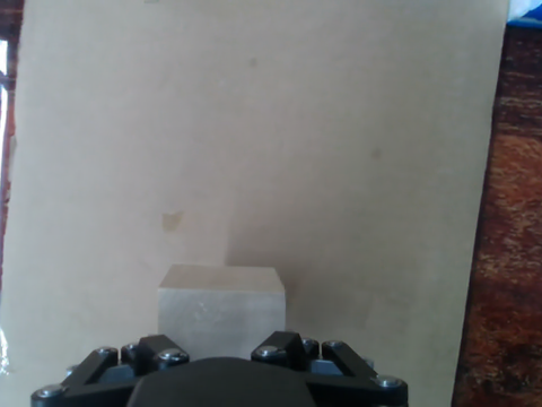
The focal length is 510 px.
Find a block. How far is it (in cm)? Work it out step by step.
Pixel: (220, 311)
Opposite edges: (157, 312), (285, 312)
Apparent size = 285 - 157 = 128 px
True size ~ 4.6 cm
Depth = focal length * true size / apparent size = 510 * 4.6 / 128 = 18.3 cm
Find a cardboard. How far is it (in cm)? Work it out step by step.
Pixel: (317, 135)
Opposite edges: (9, 203), (479, 203)
Apparent size = 479 - 9 = 470 px
True size ~ 29.2 cm
Depth = focal length * true size / apparent size = 510 * 29.2 / 470 = 31.7 cm
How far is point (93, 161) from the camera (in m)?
0.319
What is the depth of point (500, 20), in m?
0.304
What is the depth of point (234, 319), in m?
0.182
